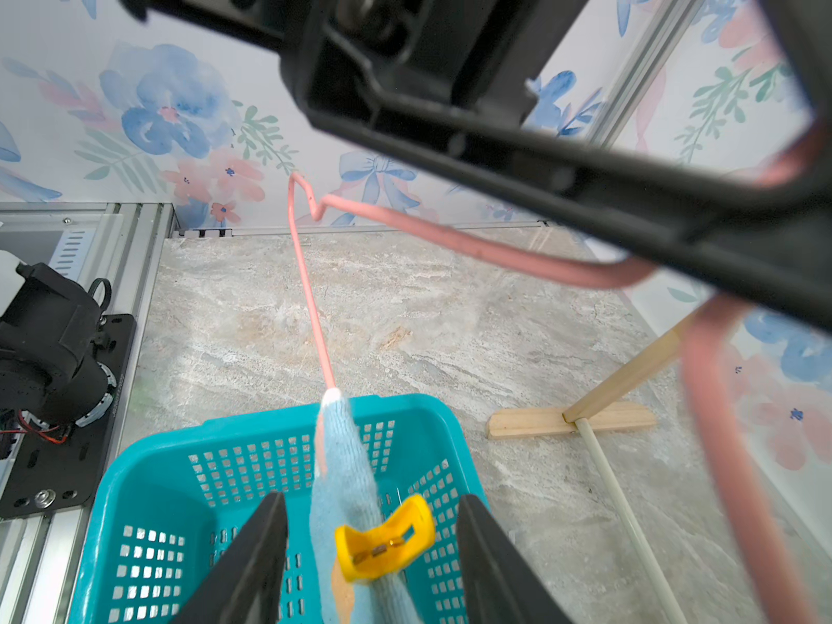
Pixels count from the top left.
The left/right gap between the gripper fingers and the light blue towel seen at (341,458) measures 1.7 cm left.
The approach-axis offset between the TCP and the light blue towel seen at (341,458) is 3.7 cm.
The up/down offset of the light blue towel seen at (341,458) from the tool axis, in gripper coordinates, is 2.3 cm down.
